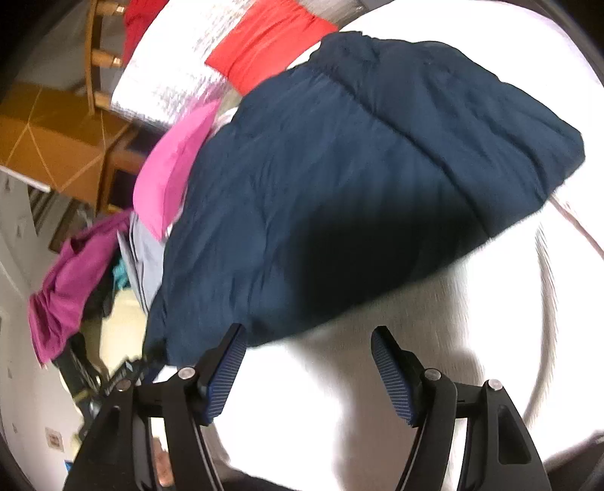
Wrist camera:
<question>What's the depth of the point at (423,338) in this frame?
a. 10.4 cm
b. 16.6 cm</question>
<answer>a</answer>
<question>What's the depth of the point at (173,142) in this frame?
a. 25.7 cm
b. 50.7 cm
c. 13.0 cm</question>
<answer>b</answer>
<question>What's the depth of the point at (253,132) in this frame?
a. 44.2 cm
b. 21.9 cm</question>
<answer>b</answer>
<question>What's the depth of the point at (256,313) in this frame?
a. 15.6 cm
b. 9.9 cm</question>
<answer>a</answer>
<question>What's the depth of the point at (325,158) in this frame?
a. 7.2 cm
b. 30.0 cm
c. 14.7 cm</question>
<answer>c</answer>
